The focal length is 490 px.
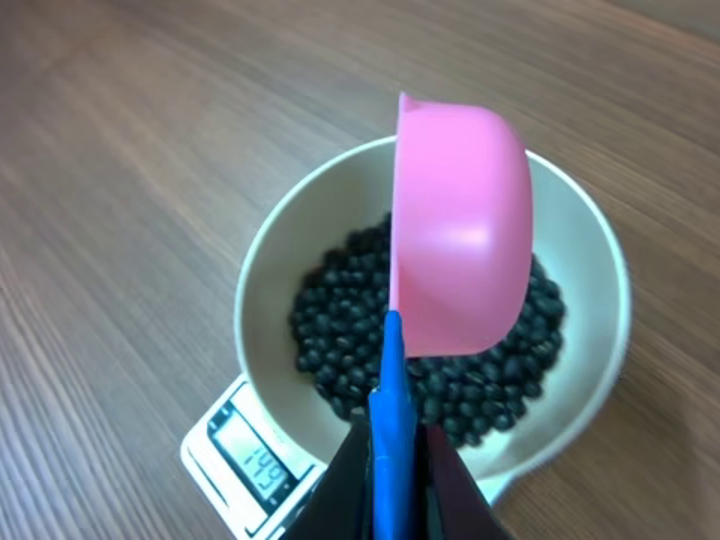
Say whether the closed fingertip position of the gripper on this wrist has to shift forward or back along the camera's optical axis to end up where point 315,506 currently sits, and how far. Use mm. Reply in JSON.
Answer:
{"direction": "back", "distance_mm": 31}

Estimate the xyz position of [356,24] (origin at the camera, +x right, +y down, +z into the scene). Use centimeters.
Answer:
(-0.3, -23.1, 45.8)

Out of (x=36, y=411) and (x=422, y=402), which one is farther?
(x=36, y=411)

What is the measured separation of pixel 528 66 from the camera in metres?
0.38

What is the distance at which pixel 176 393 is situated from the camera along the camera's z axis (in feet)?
1.08

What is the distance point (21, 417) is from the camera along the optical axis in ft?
1.15

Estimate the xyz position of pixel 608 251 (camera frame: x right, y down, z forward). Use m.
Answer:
(0.103, -0.008, 0.194)

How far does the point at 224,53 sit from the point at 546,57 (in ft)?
0.99

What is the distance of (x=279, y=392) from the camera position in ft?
0.72

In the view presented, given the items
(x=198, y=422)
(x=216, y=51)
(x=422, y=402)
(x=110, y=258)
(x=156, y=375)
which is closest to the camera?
(x=422, y=402)

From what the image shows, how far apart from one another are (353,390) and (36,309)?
29.0cm

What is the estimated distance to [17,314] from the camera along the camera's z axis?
0.40 m

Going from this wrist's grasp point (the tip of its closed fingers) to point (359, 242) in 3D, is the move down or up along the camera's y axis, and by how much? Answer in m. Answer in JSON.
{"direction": "up", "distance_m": 0.050}

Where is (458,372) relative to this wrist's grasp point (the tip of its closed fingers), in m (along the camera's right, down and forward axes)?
(0.040, 0.015, 0.139)

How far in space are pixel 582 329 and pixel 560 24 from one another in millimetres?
302

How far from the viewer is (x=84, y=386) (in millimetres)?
350

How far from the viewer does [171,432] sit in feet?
1.04

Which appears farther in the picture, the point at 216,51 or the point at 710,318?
the point at 216,51

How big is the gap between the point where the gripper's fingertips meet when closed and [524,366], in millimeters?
156

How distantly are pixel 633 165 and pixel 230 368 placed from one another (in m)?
0.31

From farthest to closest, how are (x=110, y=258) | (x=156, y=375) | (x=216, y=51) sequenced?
(x=216, y=51)
(x=110, y=258)
(x=156, y=375)

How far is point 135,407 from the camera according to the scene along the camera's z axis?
0.33 metres

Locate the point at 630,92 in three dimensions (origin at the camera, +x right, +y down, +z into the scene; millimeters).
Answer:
(204, -134, 348)

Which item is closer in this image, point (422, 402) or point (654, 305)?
point (422, 402)

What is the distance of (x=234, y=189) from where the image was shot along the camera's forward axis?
399 millimetres

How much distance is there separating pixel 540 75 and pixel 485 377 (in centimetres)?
26.5

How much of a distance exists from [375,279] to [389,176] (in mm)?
56
